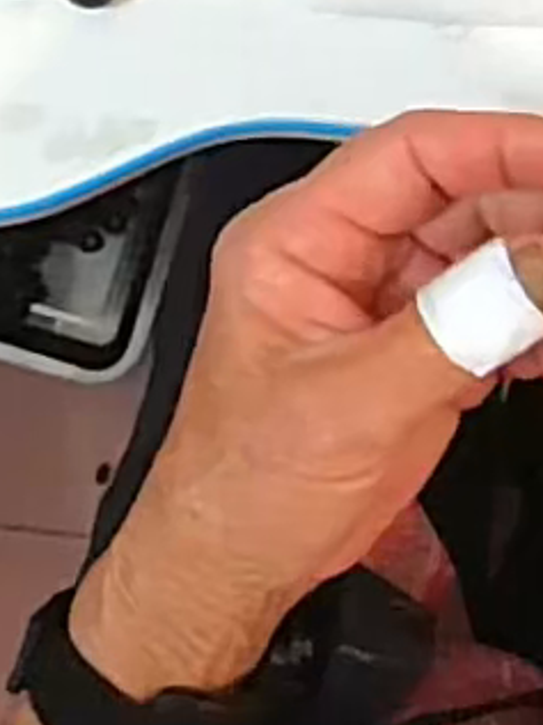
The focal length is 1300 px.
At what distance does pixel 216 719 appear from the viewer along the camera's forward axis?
341mm

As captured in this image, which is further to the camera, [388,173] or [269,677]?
[269,677]

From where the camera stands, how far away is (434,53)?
383 millimetres

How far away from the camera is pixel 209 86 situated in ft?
1.260

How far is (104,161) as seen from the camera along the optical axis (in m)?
0.381

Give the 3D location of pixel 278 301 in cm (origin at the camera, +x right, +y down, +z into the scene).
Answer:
(0.2, -1.3, 28.7)

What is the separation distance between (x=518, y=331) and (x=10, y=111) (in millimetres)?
185

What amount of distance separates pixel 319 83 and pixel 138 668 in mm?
176

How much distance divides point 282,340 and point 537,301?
0.188 ft

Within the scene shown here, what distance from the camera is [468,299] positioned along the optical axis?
27.3cm

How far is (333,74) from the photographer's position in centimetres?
38.5

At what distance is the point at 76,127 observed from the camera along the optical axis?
0.384m

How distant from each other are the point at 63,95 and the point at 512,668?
266 mm

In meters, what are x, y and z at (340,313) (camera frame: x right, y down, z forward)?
(0.015, -0.011, 0.289)

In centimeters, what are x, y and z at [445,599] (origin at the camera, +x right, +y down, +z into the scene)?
(6.7, 9.0, 50.6)

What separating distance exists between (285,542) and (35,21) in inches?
7.06

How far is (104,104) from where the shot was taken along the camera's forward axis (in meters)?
0.381

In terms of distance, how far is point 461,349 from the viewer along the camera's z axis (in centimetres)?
27.6

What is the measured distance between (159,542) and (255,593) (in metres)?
0.026
